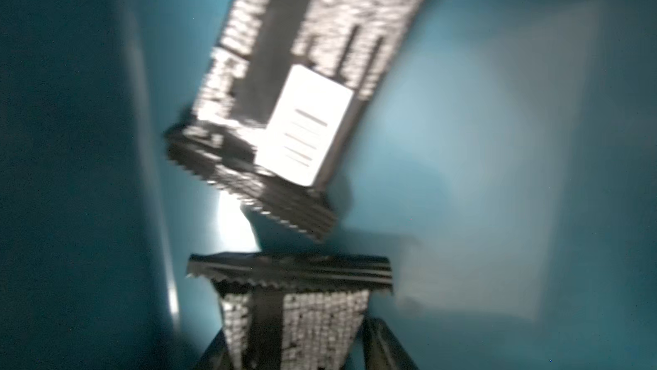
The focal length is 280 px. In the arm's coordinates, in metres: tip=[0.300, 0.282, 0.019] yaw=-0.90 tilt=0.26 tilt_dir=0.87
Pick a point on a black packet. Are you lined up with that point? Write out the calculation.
Black packet: at (291, 348)
Going straight down, the gripper lands at: (312, 339)
Offset right in the image ≈ -0.004 m
Offset up in the image ≈ 0.011 m, ignoring height (the point only appears below the landing spot because of the viewpoint)
Image right, in the arm's axes = (cos(yaw), sin(yaw)) = (cos(-0.90), sin(-0.90)) = (0.622, -0.783)
Image up, in the arm's axes = (-sin(yaw), cos(yaw)) = (0.783, 0.622)
Move = offset right · image right + offset up · image up = -0.004 · (0.622, -0.783) + 0.011 · (0.783, 0.622) = (0.006, 0.010) m
Goal = tip + move = (0.300, 0.282) + (0.006, 0.010) = (0.306, 0.292) m
Length of the move = √(0.006² + 0.010²) = 0.012 m
Lined up (within 0.02 m)? 0.012 < 0.02, so yes
